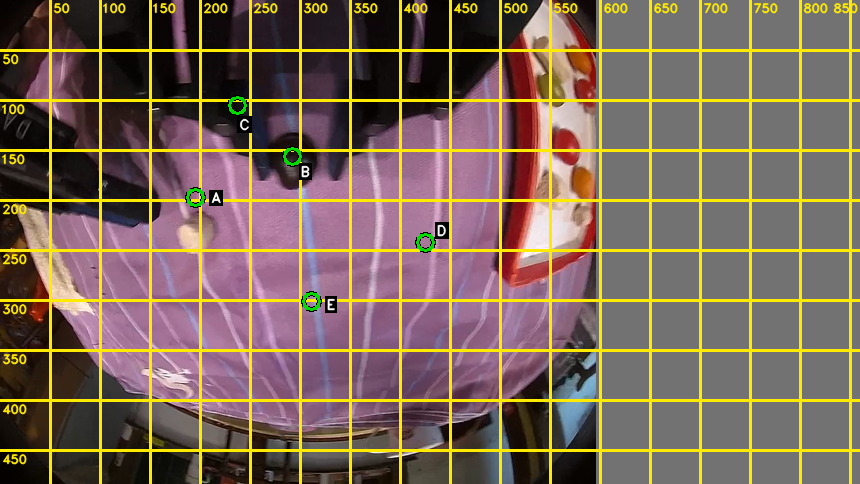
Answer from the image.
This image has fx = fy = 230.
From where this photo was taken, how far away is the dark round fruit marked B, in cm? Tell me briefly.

Its depth is about 10.8 cm.

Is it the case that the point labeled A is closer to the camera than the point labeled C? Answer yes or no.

no

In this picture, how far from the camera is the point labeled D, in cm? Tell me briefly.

Somewhere near 14.1 cm.

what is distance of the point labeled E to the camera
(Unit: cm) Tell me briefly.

The camera is 16.9 cm from the point labeled E.

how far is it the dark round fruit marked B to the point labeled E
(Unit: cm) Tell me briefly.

Around 11.0 cm, point to point.

